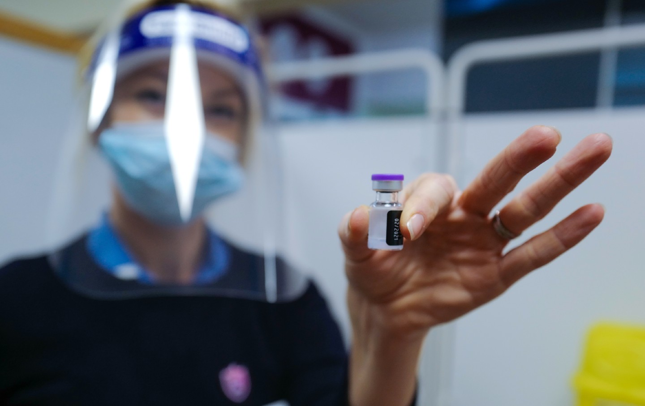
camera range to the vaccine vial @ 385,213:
379 millimetres
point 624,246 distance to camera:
420 millimetres
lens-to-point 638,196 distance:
411 millimetres
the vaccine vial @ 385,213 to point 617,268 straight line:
158 millimetres
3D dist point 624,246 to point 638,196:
32 millimetres
